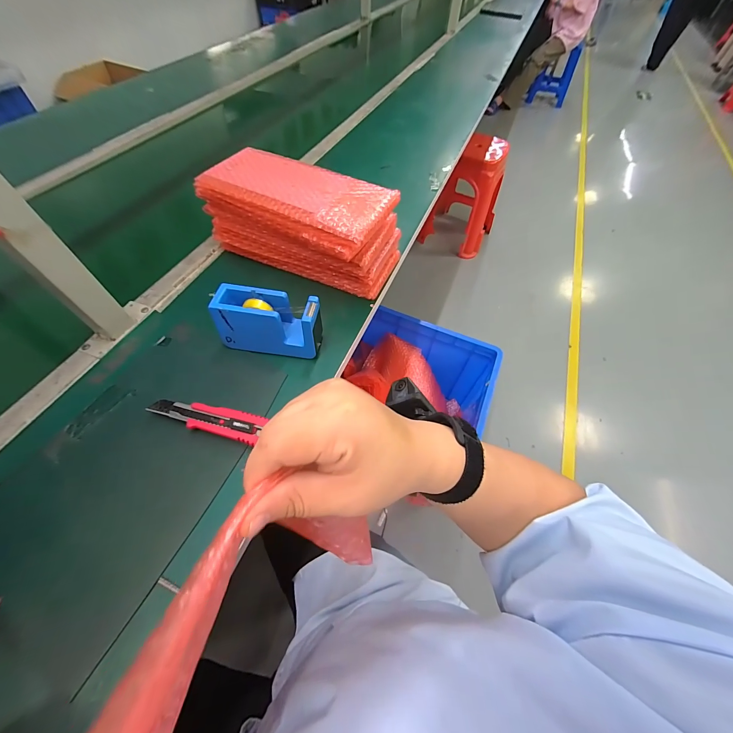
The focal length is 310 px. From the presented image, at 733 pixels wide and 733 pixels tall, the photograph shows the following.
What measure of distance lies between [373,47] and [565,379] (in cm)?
189.4

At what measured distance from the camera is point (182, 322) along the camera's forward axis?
46.0 centimetres

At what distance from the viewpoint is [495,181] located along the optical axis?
1.48 m

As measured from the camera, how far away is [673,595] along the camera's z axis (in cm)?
16.5

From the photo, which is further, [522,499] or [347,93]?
[347,93]

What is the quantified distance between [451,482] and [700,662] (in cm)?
12.3

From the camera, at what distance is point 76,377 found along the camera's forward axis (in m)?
0.40

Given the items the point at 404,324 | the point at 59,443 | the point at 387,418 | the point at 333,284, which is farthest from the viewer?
the point at 404,324

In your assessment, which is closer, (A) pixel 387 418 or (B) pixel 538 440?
(A) pixel 387 418

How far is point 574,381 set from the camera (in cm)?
127.6

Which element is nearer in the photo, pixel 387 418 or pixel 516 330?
pixel 387 418

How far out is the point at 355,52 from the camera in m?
1.59

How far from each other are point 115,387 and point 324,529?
36.3cm

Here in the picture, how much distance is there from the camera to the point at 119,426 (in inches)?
14.26

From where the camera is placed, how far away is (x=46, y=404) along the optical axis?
14.99 inches

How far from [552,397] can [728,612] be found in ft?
4.09

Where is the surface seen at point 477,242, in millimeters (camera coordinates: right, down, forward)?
(602, -672, 1679)

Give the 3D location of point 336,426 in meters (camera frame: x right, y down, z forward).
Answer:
(-0.014, 0.029, 0.150)

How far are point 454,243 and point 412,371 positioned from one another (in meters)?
1.27

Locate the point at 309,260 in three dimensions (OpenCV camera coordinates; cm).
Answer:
(-8.9, -16.6, 48.4)

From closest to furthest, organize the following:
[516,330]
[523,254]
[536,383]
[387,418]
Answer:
1. [387,418]
2. [536,383]
3. [516,330]
4. [523,254]

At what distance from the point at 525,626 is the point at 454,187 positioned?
2.00m

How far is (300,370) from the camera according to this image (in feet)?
1.39
